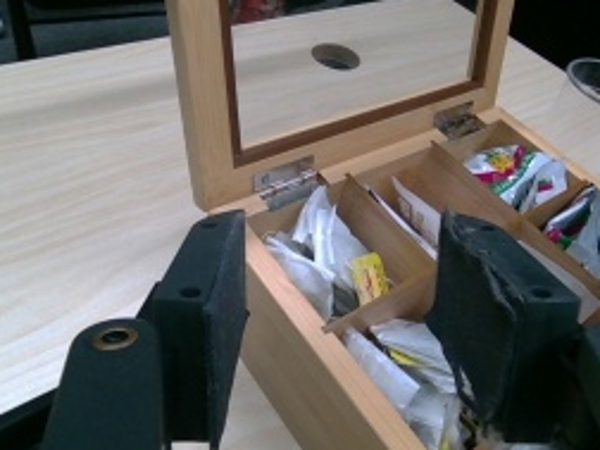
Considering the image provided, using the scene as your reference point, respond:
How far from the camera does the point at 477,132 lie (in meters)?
0.34

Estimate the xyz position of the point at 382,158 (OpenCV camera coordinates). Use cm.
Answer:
(4.7, -3.8, 29.3)

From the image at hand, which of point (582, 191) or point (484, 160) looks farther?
point (484, 160)

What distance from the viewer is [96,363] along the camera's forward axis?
2.56 inches

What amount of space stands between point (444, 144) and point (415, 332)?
0.14m

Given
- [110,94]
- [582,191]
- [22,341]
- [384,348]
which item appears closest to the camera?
[384,348]

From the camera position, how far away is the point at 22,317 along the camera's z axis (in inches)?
10.58

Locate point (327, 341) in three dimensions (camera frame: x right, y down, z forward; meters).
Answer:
(0.011, 0.047, 0.207)

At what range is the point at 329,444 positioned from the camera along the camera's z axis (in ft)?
0.73

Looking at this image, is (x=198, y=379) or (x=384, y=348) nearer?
(x=198, y=379)

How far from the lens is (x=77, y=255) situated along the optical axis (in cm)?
30.1

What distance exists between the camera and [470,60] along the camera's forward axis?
0.33 m

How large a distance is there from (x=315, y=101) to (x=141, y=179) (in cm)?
14.9

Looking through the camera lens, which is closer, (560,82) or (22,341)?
(22,341)

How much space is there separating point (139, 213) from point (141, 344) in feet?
0.91

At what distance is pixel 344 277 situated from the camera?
239 millimetres

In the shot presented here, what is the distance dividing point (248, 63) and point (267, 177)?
0.186 ft

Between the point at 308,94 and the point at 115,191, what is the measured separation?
155 millimetres

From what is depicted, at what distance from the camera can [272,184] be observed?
0.26 metres

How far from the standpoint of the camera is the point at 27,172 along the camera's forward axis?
1.107 feet

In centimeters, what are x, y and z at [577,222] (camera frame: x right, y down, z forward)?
(15.7, -0.1, 29.2)

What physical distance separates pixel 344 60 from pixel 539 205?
0.14 m

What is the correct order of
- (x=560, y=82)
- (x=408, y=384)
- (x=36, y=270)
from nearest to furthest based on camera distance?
(x=408, y=384) → (x=36, y=270) → (x=560, y=82)
